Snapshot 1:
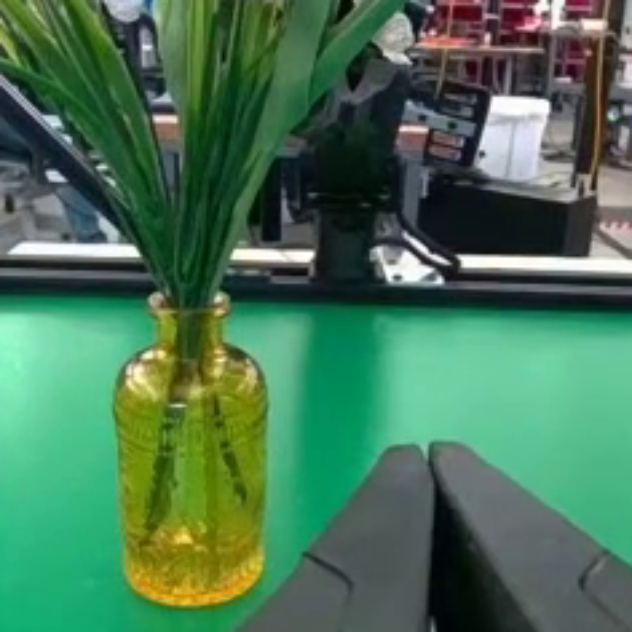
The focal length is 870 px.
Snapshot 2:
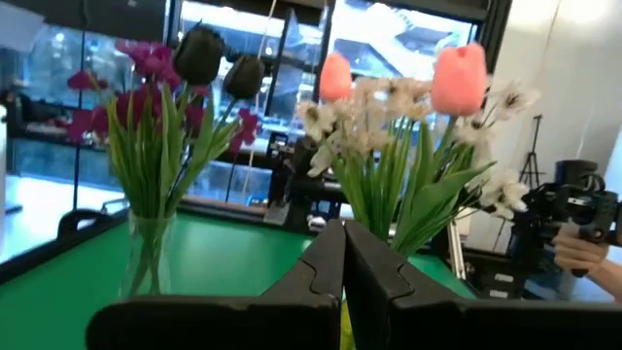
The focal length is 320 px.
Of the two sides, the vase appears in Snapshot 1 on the left.
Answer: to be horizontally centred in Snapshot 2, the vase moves right.
